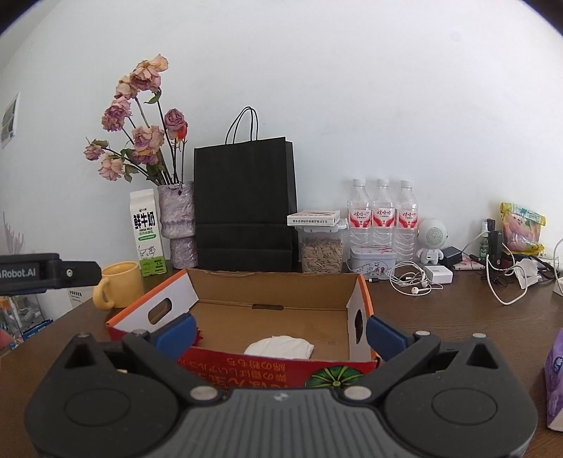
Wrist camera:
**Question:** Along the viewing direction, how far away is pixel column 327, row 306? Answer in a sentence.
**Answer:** I'd say 452 mm.

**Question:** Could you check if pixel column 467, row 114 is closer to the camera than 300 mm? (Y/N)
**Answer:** N

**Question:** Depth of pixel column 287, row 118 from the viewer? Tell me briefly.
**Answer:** 642 mm, roughly.

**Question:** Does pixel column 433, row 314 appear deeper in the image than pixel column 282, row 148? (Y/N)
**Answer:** N

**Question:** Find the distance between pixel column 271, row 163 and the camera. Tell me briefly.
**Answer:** Approximately 575 mm.

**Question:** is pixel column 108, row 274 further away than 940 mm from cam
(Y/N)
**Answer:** N

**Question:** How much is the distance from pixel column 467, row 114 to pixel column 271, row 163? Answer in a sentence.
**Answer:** That's roughly 585 mm.

